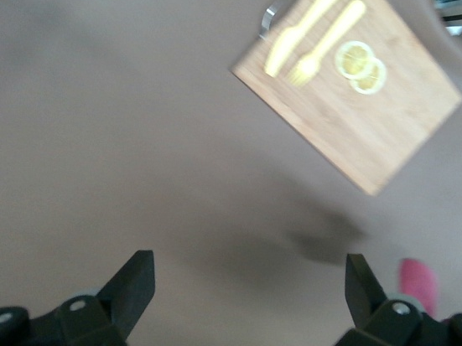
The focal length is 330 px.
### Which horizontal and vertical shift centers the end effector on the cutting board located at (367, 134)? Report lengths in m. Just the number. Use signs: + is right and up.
+0.172, +0.052

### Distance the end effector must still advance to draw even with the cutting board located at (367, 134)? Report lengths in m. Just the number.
0.388

